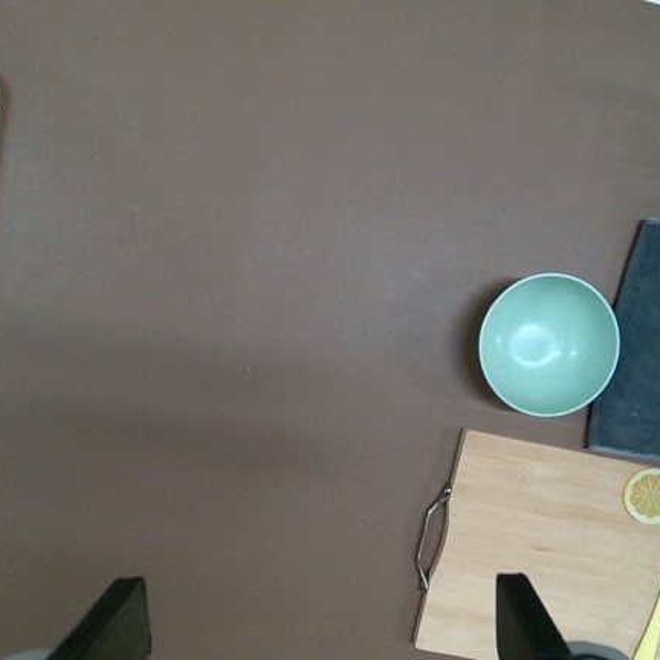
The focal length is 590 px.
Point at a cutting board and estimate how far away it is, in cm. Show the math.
Position in the image: (537, 511)
Opposite edges: (573, 640), (610, 457)
Apparent span = √((610 - 573)² + (640 - 457)²) = 187 px
Physical span ≈ 19.7 cm
Depth = focal length × physical span / apparent span = 590 × 19.7 / 187 = 62.2 cm
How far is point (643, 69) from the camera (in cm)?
57.5
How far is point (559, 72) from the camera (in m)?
0.572
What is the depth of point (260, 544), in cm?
60.1
